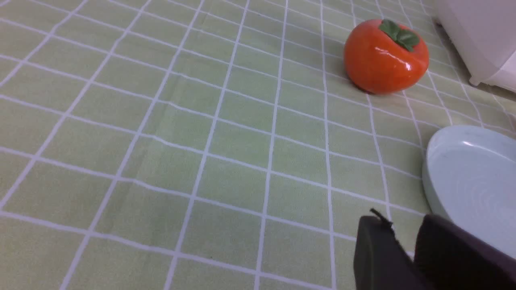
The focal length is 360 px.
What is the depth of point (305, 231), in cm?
23.1
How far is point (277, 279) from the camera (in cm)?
20.3
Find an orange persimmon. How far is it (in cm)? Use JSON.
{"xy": [385, 50], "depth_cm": 33.0}
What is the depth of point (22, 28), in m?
0.27
